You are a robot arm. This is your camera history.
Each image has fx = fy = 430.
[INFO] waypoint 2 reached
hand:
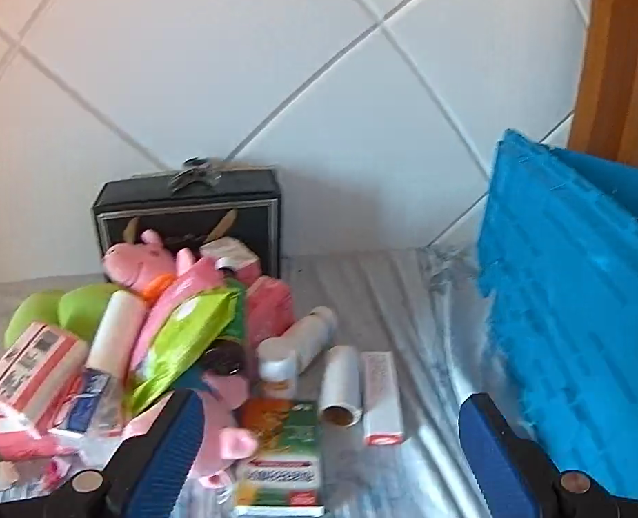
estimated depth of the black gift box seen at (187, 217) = 57.2 cm.
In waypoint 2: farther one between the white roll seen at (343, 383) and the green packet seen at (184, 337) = The white roll.
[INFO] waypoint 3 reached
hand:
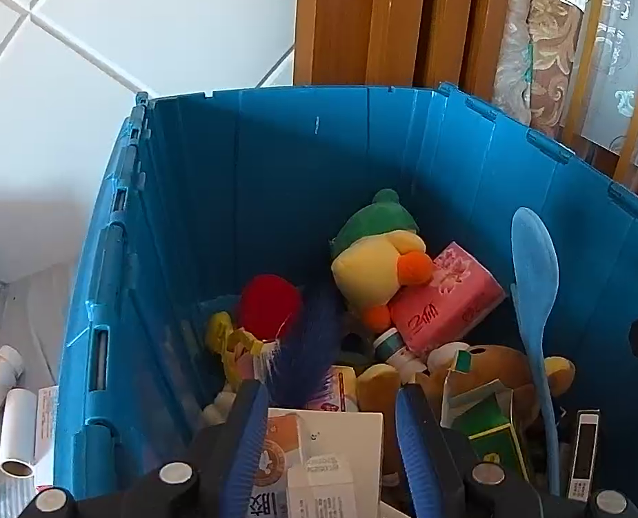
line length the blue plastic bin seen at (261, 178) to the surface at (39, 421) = 39.1 cm.
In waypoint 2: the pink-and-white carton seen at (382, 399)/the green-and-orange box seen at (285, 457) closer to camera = The green-and-orange box.
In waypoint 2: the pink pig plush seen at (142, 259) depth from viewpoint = 51.5 cm.
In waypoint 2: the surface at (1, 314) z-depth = 57.7 cm.
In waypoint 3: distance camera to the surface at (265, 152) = 47.5 cm.
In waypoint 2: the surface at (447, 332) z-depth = 60.1 cm.
